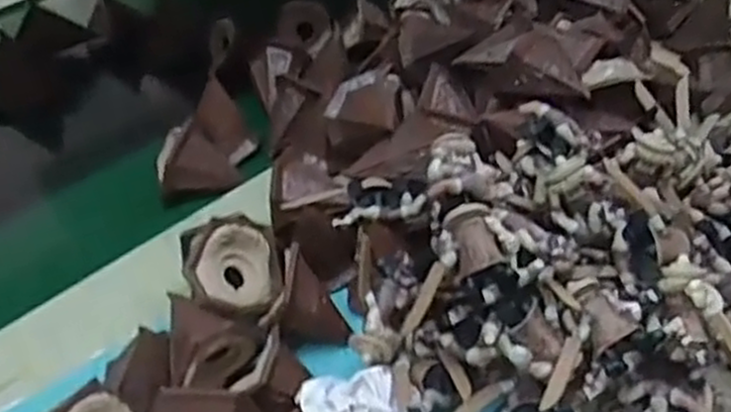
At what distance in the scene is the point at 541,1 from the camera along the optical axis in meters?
0.691

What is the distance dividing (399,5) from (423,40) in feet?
0.405

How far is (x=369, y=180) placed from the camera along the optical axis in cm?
55.5

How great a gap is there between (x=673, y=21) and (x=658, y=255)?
1.147ft

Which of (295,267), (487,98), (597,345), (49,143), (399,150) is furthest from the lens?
(49,143)

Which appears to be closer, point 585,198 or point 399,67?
point 585,198

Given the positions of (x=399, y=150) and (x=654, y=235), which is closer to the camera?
(x=654, y=235)

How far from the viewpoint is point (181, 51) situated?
0.807 m

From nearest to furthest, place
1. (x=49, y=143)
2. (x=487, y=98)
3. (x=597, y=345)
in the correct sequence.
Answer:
(x=597, y=345)
(x=487, y=98)
(x=49, y=143)

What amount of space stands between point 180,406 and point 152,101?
457 millimetres

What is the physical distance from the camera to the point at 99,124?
806 mm

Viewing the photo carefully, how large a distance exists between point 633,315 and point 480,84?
26.1cm

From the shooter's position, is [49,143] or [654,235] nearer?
[654,235]

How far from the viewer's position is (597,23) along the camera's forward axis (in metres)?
0.680

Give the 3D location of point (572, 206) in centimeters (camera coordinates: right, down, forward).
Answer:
(13.4, 0.0, 49.9)

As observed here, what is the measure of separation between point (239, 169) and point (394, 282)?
225mm

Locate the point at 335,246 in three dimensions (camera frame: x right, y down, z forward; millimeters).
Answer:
(-20, 26, 517)

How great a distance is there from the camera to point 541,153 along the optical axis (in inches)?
20.89

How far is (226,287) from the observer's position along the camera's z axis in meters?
0.499

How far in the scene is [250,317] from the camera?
49.4 cm

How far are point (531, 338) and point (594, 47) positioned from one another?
0.289 m

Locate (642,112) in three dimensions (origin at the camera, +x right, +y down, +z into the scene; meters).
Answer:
(0.199, -0.068, 0.553)

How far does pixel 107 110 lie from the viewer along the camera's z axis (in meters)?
0.807
